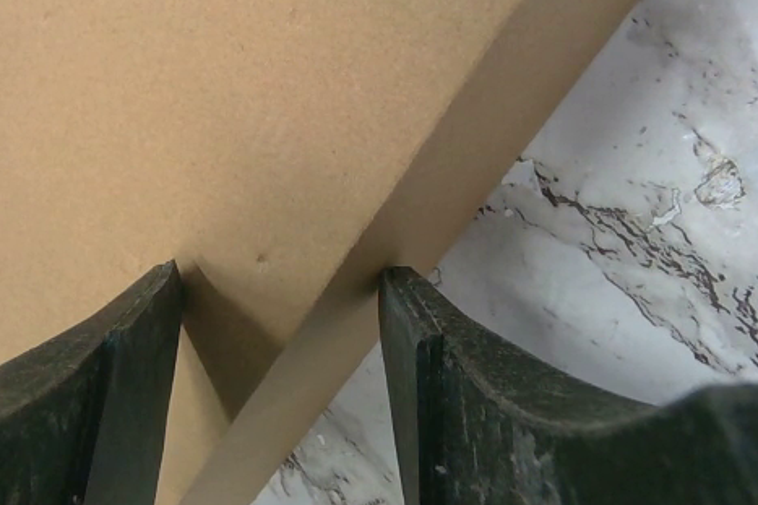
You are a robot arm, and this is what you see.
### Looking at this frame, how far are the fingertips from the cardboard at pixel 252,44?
From the fingertips, the distance to the cardboard at pixel 252,44 comes to 5.3 centimetres.

